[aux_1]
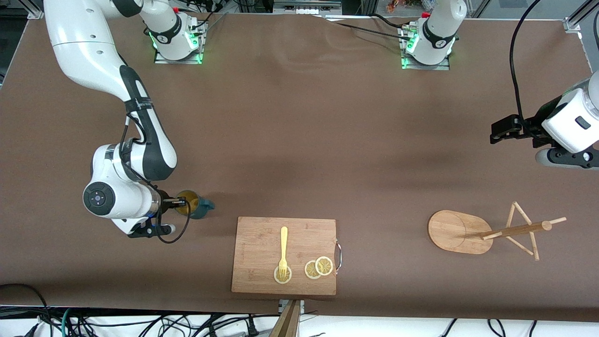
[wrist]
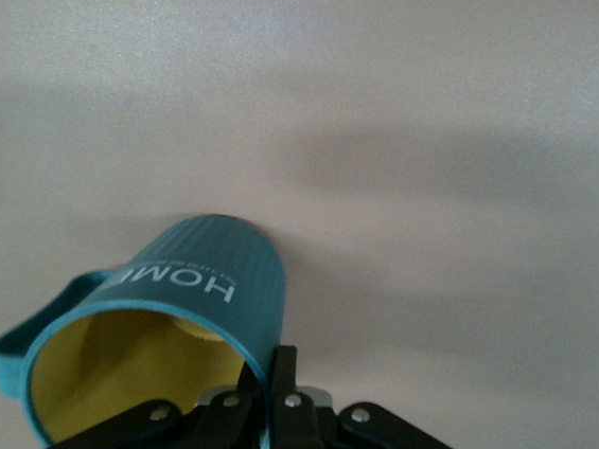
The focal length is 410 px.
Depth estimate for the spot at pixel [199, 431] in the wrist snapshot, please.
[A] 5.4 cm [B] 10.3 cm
[B] 10.3 cm
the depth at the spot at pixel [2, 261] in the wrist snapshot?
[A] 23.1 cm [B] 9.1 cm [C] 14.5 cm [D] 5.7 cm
[A] 23.1 cm
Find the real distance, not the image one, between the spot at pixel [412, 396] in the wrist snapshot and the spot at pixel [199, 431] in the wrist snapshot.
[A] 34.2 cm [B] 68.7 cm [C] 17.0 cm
[C] 17.0 cm
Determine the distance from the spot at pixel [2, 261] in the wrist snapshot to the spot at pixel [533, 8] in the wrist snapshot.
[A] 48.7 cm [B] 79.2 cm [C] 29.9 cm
[C] 29.9 cm
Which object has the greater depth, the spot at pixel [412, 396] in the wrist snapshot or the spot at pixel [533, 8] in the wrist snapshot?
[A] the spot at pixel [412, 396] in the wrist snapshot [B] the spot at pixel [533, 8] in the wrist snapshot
[A] the spot at pixel [412, 396] in the wrist snapshot
